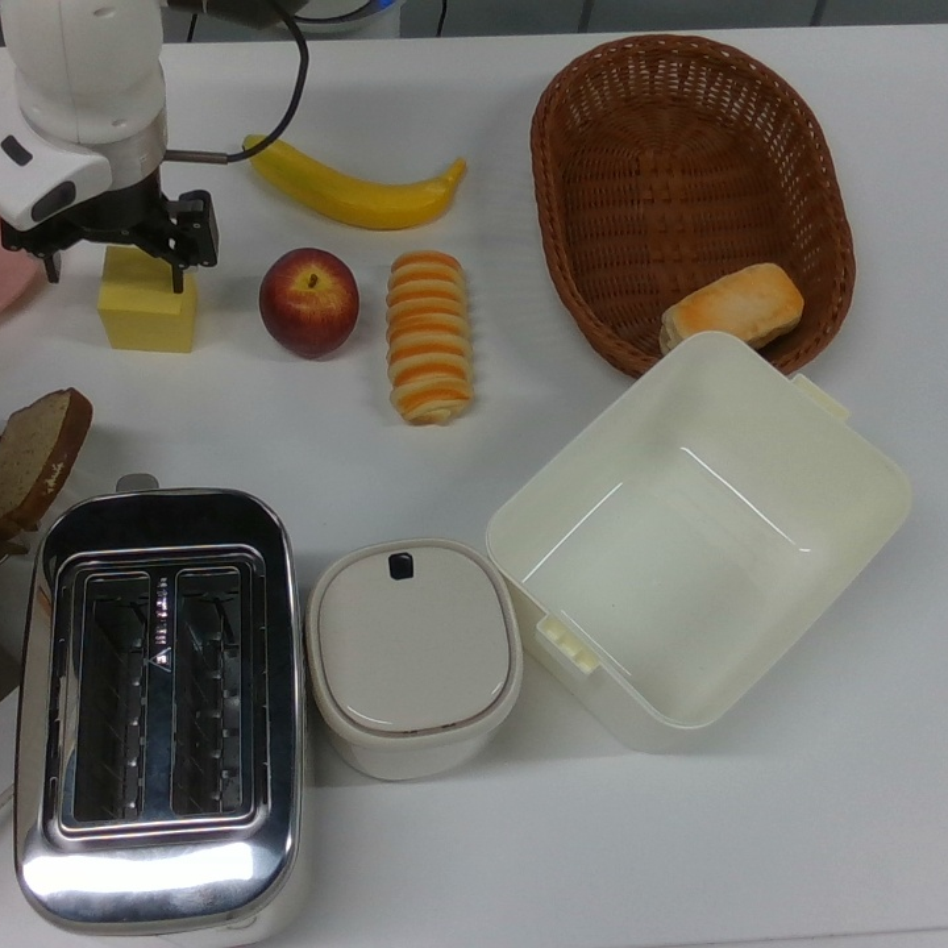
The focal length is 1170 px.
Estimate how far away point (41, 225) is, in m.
0.86
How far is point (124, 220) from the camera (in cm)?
78.3
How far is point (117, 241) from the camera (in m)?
0.85
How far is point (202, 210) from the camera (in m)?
0.82
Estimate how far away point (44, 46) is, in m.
0.62
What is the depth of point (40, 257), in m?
0.87
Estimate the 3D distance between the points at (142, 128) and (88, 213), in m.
0.09
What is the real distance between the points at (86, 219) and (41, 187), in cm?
7.9
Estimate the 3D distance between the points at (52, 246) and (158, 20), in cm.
24.9
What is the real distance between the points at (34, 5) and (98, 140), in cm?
10.3
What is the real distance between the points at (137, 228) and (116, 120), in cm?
14.8
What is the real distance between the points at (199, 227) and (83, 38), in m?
0.22
